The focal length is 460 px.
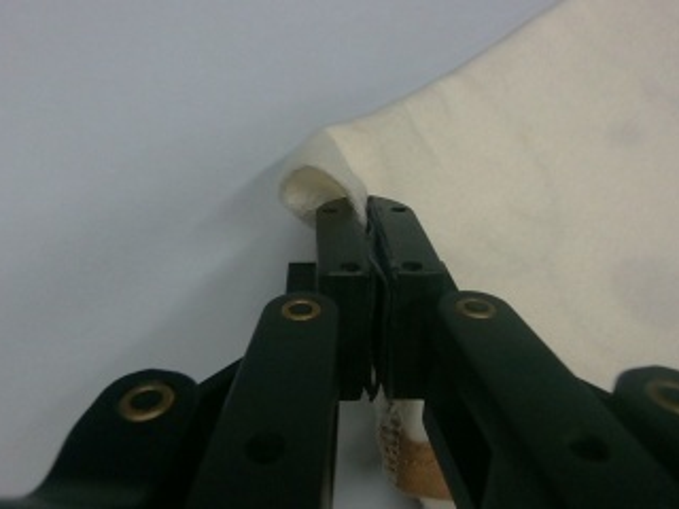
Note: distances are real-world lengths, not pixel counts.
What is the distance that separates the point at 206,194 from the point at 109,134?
1.33 inches

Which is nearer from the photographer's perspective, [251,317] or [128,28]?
[251,317]

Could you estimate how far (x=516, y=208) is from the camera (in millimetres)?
139

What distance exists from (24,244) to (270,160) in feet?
0.225

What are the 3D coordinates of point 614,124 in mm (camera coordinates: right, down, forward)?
(93, -44, 157)

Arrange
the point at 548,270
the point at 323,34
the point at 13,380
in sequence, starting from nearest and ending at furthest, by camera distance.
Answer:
the point at 13,380 → the point at 548,270 → the point at 323,34

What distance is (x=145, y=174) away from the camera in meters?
0.127

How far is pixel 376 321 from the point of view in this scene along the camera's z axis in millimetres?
92

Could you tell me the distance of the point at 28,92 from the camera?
13.1cm

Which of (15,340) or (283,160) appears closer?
(15,340)

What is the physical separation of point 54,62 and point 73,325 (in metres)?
0.082

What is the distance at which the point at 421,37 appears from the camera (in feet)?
0.519

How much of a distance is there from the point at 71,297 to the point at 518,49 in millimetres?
162

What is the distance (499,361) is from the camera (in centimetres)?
6.4

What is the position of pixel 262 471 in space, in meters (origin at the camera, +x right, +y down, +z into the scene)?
(-0.008, 0.023, 0.048)

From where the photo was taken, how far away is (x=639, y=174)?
151mm

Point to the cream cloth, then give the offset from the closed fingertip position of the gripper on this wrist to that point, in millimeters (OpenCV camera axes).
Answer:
(327, 185), offset (-10, -20, 5)

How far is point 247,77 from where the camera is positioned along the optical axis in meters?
0.143
